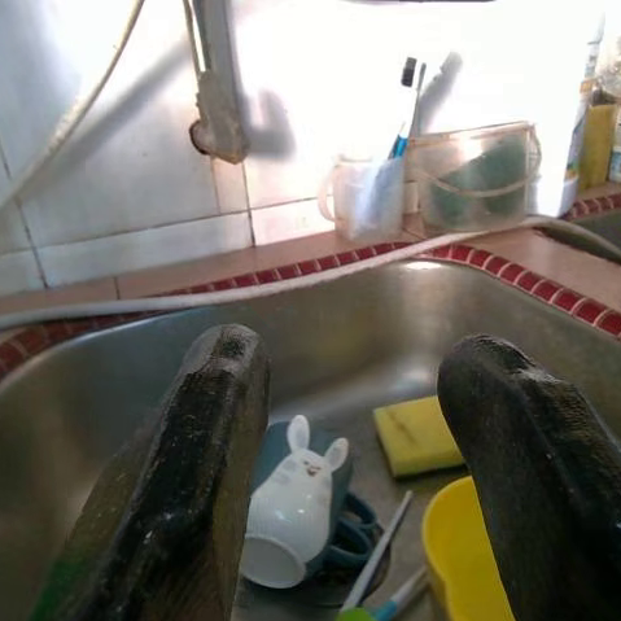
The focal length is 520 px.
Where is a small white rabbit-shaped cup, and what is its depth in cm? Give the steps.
Pixel: (291, 499)
Opposite edges: (274, 587), (309, 430)
Apparent size = sqrt((309 - 274)^2 + (587 - 430)^2) = 161 px
Physical size: about 10.9 cm
Distance = focal length * physical size / apparent size = 520 * 10.9 / 161 = 35.2 cm
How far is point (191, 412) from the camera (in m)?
0.069
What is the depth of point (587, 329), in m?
0.374
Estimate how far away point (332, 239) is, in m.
0.527
